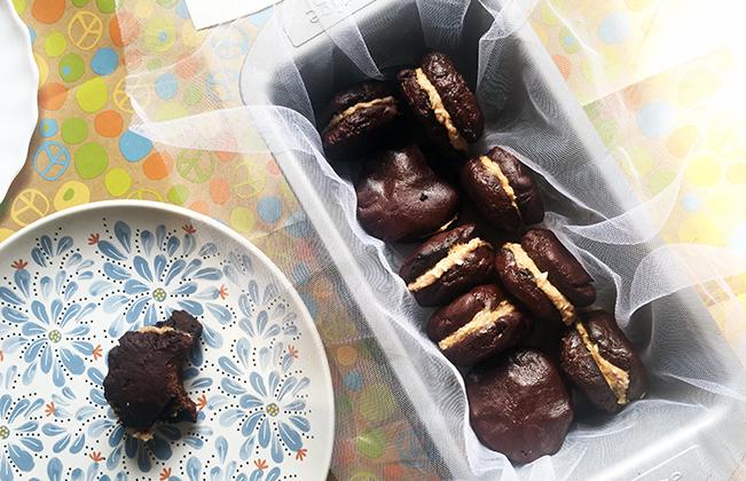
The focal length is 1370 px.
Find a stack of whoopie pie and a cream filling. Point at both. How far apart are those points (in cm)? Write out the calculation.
Stack of whoopie pie: at (480, 259), depth ~ 66.8 cm
Cream filling: at (440, 111), depth ~ 66.9 cm
Gap in the image plane ~ 7.5 cm
Depth gap = 66.9 - 66.8 = 0.1 cm
Distance = sqrt(gap in the image plane**2 + depth gap**2) = sqrt(7.5**2 + 0.1**2) = 7.5 cm
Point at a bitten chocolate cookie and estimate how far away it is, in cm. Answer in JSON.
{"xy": [151, 375], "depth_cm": 70.6}
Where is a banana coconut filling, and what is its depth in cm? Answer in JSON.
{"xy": [446, 263], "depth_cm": 66.6}
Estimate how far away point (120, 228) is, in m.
0.737
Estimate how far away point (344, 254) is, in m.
0.668
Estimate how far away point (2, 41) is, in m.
0.753
